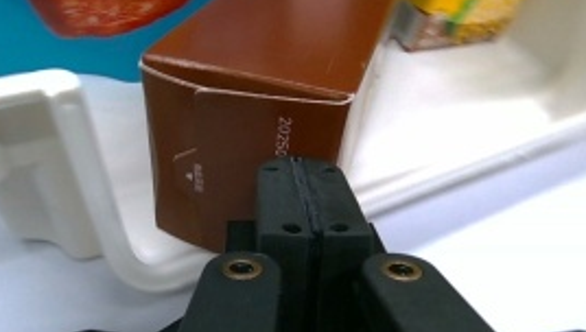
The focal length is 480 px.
### Along the viewing direction, how far away is the brown box located at 280,66? Round it. Answer in a sentence.
I'd estimate 11 cm.

### How far back is point 40,278 relative to the white tray located at 18,121, as seen by the camera? Round it. Answer in a sentence.
I'd say 5 cm.

### Which lies at the greater depth: point 112,90 or point 44,208? Answer in a sentence.
I think point 112,90.

### Is point 337,291 nearer to the point the photo was taken from than point 57,309? Reply YES or NO.
YES

